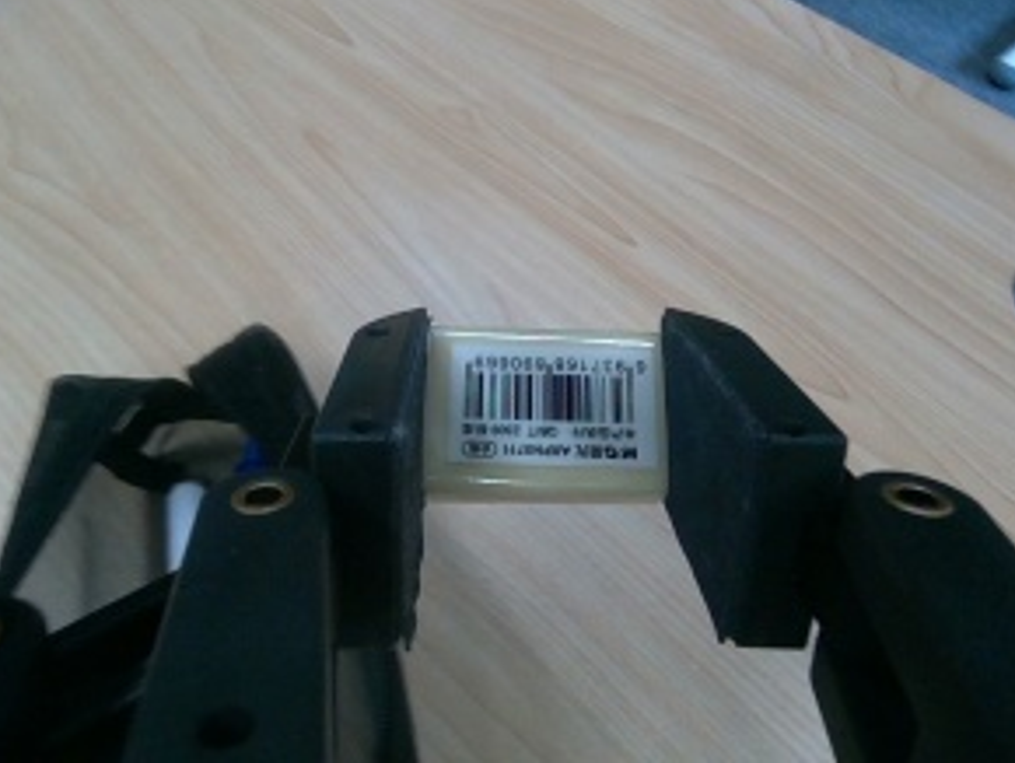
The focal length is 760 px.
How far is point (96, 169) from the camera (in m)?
0.33
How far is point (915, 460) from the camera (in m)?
0.26
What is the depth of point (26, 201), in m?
0.32
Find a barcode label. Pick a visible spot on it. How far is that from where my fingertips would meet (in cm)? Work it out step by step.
Where the fingertips would meet: pixel (528, 386), depth ≈ 11.2 cm
Barcode label: pixel (554, 397), depth ≈ 10.5 cm
Forward = object depth - fingertip depth = 10.5 - 11.2 = -0.7 cm
Right of the fingertips ≈ 0.3 cm
Down from the fingertips ≈ 0.1 cm
Total distance = sqrt(forward^2 + right^2 + down^2) = sqrt((-0.7)^2 + 0.3^2 + 0.1^2) = 0.8 cm
